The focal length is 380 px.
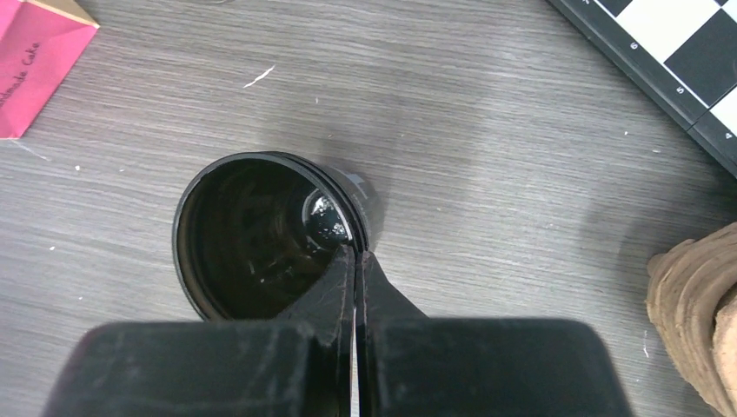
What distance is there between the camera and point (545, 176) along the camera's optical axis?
9.50 inches

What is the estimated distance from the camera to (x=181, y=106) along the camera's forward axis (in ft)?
0.858

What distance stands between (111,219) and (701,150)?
1.336 feet

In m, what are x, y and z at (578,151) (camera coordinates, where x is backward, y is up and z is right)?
(-0.236, 0.039, 0.135)

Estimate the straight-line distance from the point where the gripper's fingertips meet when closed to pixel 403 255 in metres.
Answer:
0.119

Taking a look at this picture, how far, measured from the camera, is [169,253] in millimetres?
286

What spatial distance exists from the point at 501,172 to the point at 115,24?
0.280 m

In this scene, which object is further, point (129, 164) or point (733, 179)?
point (129, 164)

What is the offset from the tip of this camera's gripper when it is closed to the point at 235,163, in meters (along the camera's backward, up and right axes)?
(-0.014, 0.040, -0.053)

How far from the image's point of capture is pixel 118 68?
261 mm

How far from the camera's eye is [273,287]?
196mm

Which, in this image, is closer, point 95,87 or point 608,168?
point 608,168

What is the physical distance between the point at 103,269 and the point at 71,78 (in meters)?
0.145

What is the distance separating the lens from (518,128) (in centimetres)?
23.7

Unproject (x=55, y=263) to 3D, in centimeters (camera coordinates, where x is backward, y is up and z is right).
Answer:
(-30.1, -4.1, -25.0)

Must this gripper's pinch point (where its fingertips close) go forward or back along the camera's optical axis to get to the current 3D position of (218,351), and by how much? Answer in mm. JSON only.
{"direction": "back", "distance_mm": 117}

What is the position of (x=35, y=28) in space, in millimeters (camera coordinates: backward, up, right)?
(-222, 111, -196)

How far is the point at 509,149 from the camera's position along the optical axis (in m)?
0.241

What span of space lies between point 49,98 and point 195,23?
127 mm

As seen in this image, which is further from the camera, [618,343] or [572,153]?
[618,343]

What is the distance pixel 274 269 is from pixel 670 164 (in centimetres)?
24.8

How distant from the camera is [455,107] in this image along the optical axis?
23.9 cm

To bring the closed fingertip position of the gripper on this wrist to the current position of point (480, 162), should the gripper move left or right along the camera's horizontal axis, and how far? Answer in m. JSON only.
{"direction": "right", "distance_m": 0.079}

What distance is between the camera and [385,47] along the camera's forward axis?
0.237 m

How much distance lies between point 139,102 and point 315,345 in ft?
0.943
